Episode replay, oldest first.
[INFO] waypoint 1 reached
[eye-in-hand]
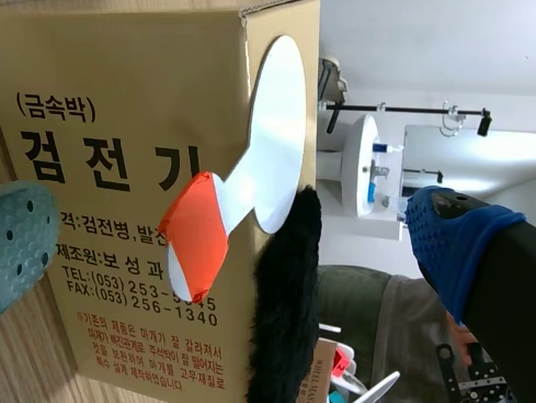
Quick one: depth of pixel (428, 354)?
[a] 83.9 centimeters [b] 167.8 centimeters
a
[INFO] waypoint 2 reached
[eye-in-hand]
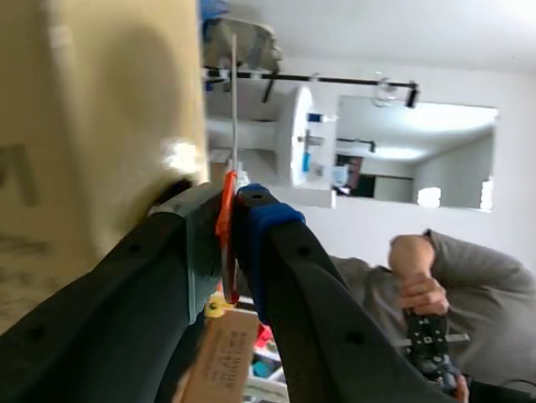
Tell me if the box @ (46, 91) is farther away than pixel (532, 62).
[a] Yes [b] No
b
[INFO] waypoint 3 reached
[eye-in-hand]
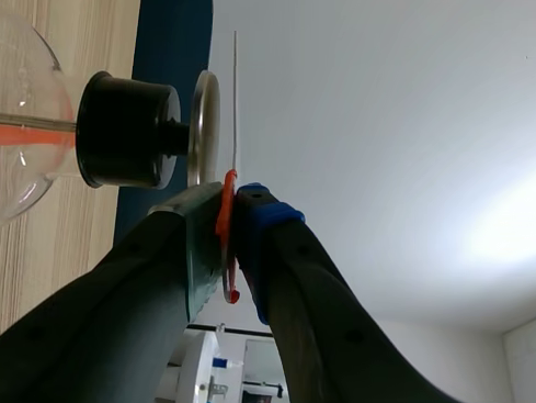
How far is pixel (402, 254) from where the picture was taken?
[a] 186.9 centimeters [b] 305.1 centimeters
a
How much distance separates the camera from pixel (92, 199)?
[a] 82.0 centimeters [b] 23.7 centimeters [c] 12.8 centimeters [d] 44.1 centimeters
d
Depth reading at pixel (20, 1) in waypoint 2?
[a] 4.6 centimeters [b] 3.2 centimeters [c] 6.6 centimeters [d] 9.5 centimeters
d
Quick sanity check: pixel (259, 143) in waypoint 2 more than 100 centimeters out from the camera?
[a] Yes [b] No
a
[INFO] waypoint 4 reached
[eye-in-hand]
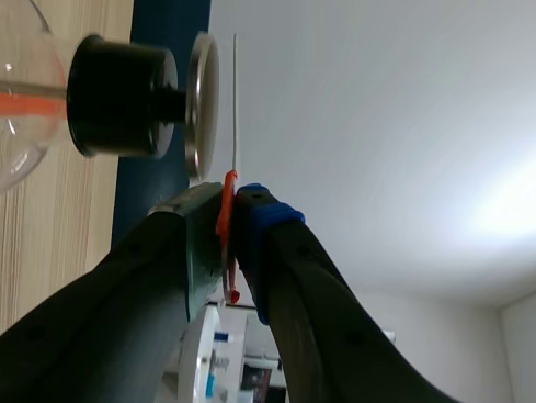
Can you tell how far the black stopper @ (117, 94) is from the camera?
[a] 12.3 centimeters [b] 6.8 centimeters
a
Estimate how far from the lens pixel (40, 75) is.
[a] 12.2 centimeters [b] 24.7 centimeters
a
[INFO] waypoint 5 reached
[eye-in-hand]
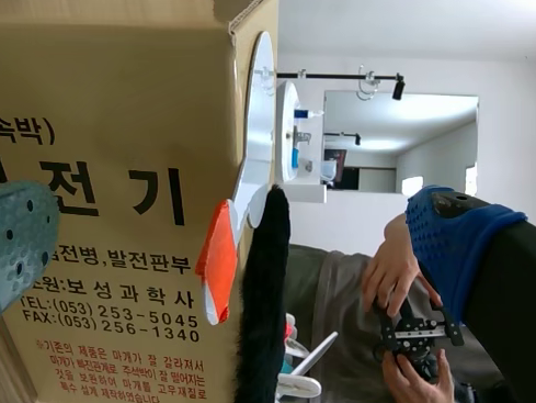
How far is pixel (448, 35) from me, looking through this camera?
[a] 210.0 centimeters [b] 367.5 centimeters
a
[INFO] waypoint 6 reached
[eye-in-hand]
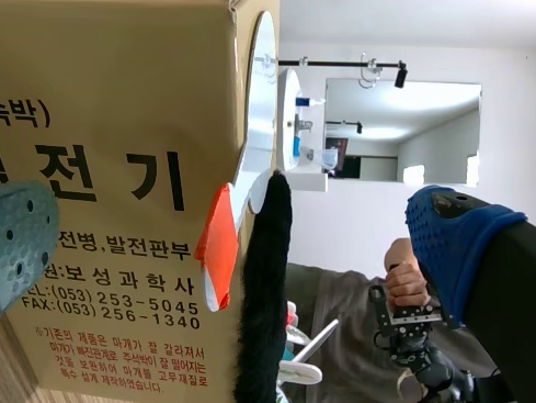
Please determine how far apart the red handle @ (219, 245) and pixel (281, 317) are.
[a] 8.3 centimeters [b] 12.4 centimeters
a
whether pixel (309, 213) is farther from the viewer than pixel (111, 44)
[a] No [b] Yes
b
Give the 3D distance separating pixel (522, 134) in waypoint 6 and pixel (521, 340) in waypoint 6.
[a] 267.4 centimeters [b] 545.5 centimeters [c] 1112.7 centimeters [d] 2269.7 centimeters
a
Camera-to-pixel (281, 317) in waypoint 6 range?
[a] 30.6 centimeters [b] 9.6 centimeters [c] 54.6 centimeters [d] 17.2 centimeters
d
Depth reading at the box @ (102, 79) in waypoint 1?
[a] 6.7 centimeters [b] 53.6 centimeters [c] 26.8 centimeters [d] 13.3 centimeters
d
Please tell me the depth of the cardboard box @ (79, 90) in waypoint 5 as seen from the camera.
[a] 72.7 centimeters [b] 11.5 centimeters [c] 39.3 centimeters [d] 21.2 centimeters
b
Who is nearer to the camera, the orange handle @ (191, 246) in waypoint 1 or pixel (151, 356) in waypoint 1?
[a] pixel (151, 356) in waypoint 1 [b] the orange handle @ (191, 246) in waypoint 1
b
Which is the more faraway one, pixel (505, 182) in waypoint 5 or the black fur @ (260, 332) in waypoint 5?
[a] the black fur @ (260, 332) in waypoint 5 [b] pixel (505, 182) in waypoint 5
b
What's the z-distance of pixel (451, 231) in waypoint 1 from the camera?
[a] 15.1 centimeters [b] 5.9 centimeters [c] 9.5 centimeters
c
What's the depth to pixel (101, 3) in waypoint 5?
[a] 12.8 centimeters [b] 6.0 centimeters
a
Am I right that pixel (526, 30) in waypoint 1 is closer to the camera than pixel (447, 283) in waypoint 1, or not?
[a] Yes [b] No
b
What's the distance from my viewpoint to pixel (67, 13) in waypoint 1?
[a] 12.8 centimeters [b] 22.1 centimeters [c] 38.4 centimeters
a
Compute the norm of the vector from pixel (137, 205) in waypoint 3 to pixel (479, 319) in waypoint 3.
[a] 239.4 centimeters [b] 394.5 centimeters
a
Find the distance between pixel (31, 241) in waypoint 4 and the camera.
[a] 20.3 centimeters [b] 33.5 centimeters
b
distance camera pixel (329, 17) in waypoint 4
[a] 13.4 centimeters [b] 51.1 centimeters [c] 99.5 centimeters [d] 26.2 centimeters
c
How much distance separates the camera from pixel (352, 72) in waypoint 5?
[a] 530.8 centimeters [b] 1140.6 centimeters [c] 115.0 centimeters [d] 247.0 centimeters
d
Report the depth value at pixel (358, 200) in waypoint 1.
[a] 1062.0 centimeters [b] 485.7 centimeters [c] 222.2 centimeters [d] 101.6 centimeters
c
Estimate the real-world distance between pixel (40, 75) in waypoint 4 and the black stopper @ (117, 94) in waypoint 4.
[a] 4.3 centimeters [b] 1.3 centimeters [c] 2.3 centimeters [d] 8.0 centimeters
c
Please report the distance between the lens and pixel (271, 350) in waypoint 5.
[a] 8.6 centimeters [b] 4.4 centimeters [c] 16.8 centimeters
c
